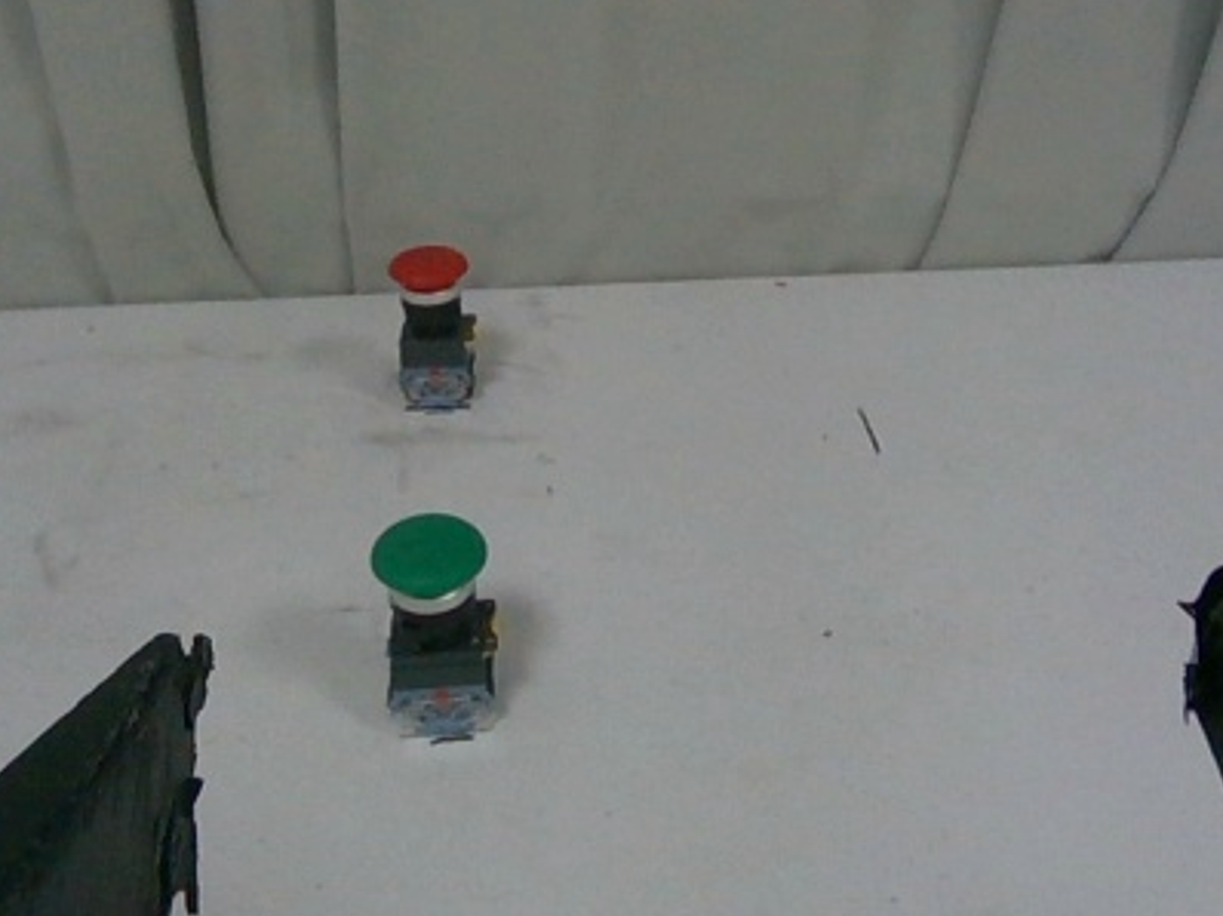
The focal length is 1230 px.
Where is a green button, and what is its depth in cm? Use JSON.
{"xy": [428, 557], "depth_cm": 41.9}
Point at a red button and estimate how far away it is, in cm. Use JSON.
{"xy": [428, 272], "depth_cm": 61.3}
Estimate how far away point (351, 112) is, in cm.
66.9
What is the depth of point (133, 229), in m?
0.710
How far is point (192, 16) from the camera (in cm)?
64.5
